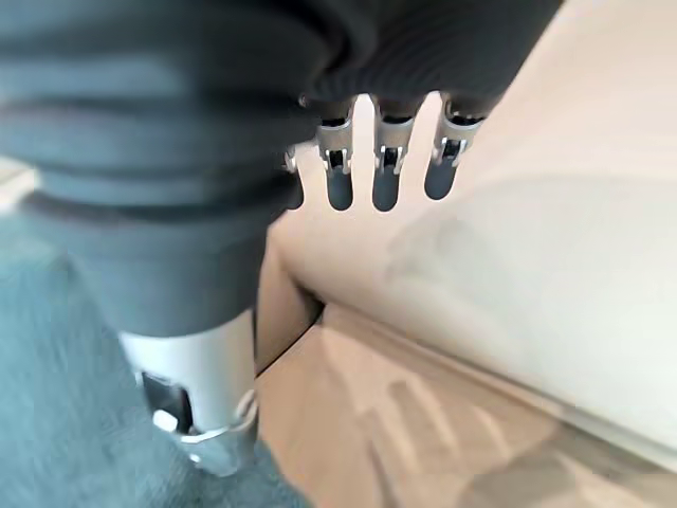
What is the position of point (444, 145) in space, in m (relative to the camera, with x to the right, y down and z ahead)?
(0.050, -0.050, 0.135)

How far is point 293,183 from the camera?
0.063m

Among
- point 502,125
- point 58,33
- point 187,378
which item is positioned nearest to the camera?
point 58,33

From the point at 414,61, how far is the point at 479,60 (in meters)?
0.013

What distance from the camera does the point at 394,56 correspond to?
0.063 m

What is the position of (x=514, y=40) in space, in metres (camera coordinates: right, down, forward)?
(0.036, -0.043, 0.062)

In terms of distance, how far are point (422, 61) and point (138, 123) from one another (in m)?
0.054

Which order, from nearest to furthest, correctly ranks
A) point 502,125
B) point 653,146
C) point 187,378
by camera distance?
1. point 187,378
2. point 653,146
3. point 502,125

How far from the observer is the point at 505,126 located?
186mm

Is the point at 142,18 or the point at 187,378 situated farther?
the point at 187,378

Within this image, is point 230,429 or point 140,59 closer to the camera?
point 140,59

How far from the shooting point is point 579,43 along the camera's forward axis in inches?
6.52

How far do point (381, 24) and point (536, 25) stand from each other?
1.19 inches

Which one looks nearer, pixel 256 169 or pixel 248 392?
pixel 256 169

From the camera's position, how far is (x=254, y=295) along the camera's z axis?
0.222 ft

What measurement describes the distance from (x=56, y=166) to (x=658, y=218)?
0.185 metres

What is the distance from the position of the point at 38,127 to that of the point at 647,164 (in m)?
0.191

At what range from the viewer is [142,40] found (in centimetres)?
3.7

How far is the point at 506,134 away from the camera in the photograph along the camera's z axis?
184mm

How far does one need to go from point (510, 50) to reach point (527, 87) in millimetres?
149

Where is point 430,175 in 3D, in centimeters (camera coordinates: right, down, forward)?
(5.1, -4.4, 15.6)

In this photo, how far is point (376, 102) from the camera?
0.128m

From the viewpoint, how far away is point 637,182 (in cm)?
13.3
